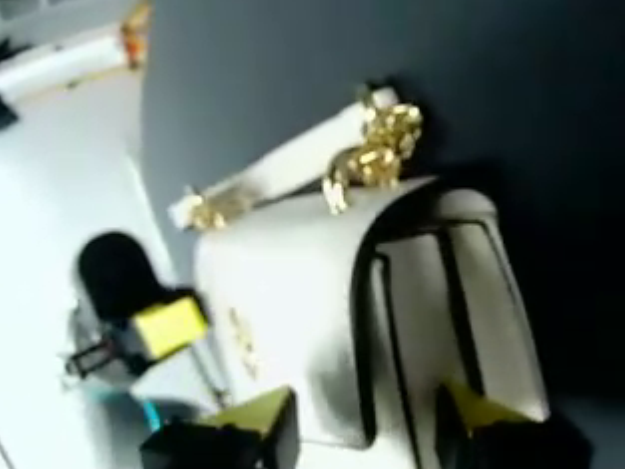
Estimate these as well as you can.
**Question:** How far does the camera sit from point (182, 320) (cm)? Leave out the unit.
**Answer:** 23.5

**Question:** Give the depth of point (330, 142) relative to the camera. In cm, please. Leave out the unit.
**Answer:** 16.4

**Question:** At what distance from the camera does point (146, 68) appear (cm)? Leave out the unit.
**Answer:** 50.0

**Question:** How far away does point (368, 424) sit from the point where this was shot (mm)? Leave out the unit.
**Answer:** 96

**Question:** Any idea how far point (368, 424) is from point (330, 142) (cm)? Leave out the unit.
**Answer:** 10.7

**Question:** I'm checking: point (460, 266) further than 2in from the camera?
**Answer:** yes

